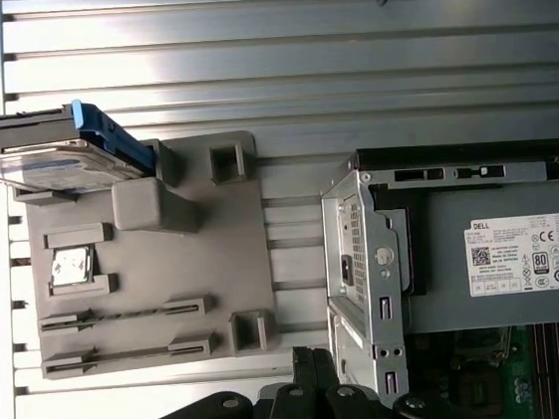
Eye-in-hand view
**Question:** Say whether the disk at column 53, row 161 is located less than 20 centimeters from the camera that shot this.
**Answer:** No

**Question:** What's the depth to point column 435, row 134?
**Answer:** Approximately 37.9 centimeters

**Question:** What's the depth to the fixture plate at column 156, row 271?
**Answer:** Approximately 36.2 centimeters

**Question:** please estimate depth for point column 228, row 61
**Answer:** Approximately 38.3 centimeters

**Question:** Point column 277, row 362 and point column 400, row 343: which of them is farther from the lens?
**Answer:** Point column 277, row 362

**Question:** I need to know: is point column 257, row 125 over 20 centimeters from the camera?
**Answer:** Yes

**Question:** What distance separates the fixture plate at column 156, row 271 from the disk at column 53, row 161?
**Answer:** Approximately 14.5 centimeters

